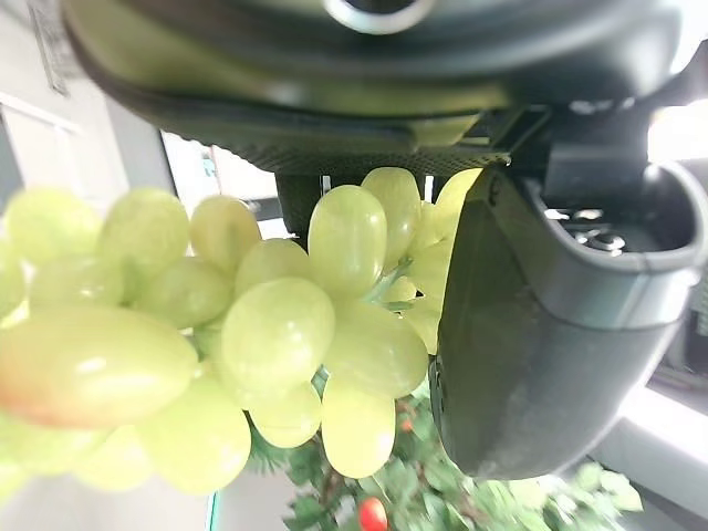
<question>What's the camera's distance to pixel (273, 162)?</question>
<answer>Around 83 mm</answer>
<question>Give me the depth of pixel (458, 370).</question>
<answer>Around 70 mm</answer>
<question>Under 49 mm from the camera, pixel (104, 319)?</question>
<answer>No</answer>
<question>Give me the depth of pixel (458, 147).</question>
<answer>Around 67 mm</answer>
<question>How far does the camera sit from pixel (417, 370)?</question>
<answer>Around 80 mm</answer>
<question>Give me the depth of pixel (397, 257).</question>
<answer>Around 97 mm</answer>
